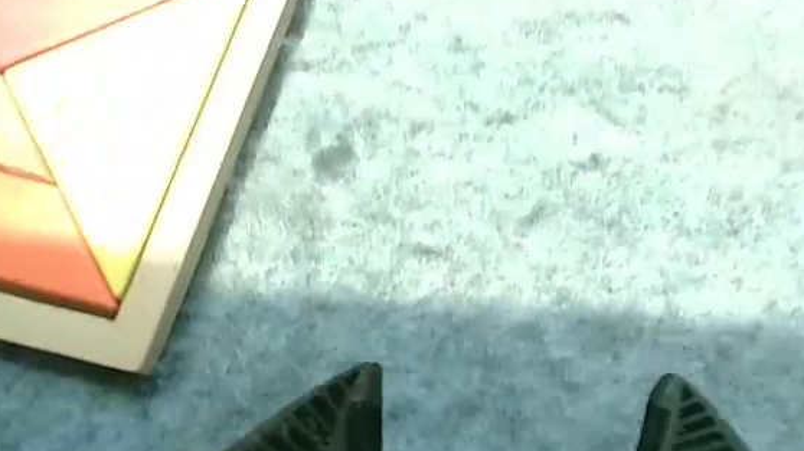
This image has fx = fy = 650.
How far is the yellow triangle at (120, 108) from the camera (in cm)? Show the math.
Real size: about 4.6 cm
Edge pixels: (18, 66), (187, 136)
Size in the image = sqrt((187 - 18)^2 + (136 - 66)^2) = 183 px
Distance = focal length * real size / size in the image = 650 * 4.6 / 183 = 16.3 cm
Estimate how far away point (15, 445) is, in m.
0.140
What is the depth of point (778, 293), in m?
0.160
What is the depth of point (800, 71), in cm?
18.2
